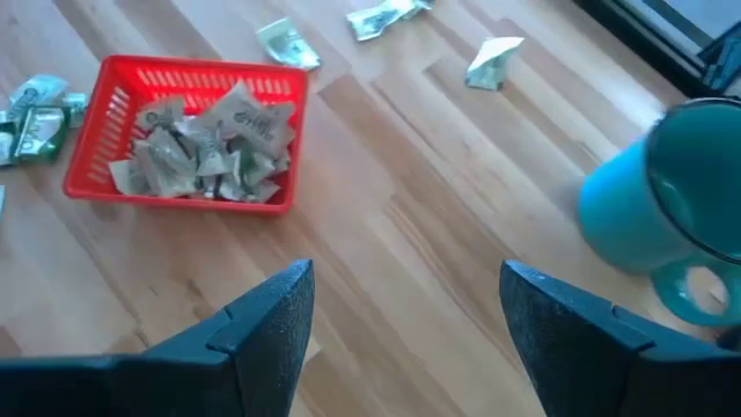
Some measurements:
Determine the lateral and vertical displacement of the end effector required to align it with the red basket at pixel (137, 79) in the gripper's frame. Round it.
Left 20 cm, up 5 cm.
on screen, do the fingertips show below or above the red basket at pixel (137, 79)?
Below.
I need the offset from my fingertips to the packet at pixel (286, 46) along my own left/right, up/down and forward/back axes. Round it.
Left 10 cm, up 8 cm, forward 29 cm.
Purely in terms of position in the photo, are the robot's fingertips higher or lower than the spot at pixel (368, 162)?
Lower.
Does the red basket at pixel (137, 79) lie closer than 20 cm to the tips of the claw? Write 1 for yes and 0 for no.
0
